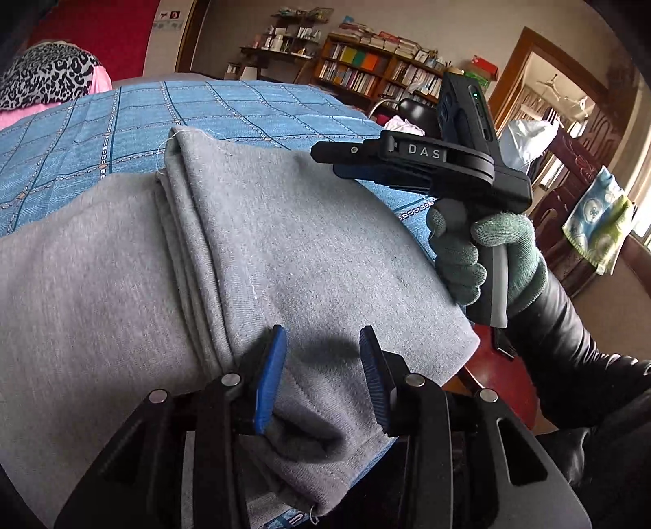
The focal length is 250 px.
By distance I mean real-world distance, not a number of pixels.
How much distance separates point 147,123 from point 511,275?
0.538 m

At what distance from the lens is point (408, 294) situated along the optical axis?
0.553 feet

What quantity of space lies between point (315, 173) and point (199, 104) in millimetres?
436

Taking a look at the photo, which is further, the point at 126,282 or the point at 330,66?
the point at 330,66

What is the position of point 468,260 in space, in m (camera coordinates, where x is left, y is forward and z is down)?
(-0.107, 0.162, -0.006)

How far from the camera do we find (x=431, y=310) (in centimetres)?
16.8

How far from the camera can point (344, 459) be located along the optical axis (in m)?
0.093

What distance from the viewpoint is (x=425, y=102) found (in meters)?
1.634

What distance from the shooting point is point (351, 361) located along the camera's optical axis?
0.125 meters

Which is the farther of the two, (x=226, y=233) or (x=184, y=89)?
(x=184, y=89)

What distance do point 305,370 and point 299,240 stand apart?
3.30 inches

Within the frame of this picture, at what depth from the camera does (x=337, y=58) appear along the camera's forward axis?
1.900 meters

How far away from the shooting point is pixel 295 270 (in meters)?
0.148

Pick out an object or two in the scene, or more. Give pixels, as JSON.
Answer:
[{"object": "blue patterned bedspread", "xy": [122, 122]}, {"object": "doorway", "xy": [562, 102]}]

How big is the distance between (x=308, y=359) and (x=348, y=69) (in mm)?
2718

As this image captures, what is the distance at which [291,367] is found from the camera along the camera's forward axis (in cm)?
11.3

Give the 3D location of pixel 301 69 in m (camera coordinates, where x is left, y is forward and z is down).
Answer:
(0.215, 1.978, -2.059)

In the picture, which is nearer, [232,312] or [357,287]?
[232,312]
